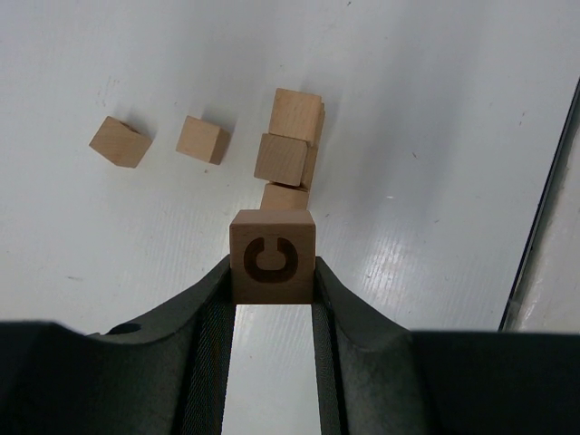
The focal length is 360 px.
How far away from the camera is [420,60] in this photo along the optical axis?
28.8cm

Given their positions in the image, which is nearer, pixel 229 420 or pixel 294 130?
pixel 294 130

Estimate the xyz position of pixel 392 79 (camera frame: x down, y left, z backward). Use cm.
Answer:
(-11.6, -8.6, -29.1)

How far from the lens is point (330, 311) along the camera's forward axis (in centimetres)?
8.8

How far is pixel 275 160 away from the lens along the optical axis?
232mm

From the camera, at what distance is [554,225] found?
28.8 centimetres

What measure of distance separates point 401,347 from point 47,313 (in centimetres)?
39.0

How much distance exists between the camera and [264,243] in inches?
5.06

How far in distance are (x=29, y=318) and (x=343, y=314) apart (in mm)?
370

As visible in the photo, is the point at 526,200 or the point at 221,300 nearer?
the point at 221,300

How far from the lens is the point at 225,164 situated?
0.31 m

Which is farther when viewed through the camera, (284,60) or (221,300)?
(284,60)

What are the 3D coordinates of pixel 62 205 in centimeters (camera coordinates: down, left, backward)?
(-1.3, 20.8, -32.4)

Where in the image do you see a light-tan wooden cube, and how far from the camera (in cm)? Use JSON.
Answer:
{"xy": [272, 246], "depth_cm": 12.7}

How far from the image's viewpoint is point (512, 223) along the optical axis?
29.4 cm

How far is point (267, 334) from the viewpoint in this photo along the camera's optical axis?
1.048ft

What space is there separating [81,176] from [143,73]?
0.11 metres

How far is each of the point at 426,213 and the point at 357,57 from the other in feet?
0.47
